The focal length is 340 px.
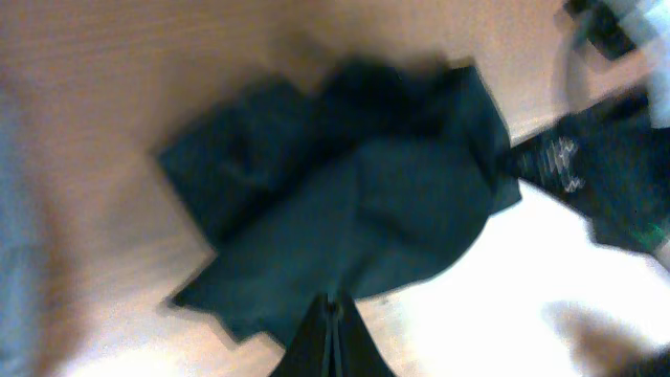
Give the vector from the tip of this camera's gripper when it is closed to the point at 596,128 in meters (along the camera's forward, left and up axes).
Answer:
(0.067, -0.127, 0.063)

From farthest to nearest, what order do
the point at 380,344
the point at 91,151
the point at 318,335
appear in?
the point at 380,344, the point at 91,151, the point at 318,335

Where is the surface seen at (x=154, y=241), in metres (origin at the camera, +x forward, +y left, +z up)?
(0.266, 0.142, -0.041)

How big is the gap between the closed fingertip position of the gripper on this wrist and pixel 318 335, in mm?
27

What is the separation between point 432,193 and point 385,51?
12.7 centimetres

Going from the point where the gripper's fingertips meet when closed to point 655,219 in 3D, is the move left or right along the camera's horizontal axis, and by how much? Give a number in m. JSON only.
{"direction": "right", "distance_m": 0.140}

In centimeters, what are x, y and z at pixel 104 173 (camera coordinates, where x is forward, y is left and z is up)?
(25.1, 17.3, 1.2)

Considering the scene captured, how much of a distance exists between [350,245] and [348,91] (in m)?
0.127

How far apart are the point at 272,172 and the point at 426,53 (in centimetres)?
17.1

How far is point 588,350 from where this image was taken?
394mm

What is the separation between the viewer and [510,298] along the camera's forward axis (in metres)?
0.357

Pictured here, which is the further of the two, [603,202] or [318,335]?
[603,202]

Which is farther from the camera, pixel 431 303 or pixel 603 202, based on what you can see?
pixel 431 303

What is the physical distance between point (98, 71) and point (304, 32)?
0.154 meters

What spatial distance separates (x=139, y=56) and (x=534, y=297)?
435 millimetres

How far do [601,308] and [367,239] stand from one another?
0.325 m

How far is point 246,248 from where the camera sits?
9.97 inches

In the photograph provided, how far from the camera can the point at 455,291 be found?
339 mm

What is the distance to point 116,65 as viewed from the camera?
9.63 inches

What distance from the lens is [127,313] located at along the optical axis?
0.267 m

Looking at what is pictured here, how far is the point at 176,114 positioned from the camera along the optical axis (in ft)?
0.847

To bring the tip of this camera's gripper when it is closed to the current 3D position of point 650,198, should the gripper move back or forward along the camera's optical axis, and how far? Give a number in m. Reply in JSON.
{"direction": "forward", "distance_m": 0.050}

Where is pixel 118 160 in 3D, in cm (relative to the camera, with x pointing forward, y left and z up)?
(25.2, 16.2, 2.1)

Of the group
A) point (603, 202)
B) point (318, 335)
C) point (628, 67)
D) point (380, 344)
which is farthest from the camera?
point (628, 67)

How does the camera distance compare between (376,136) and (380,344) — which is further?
(380,344)

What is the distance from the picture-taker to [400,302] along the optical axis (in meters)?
0.325

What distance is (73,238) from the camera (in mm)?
252
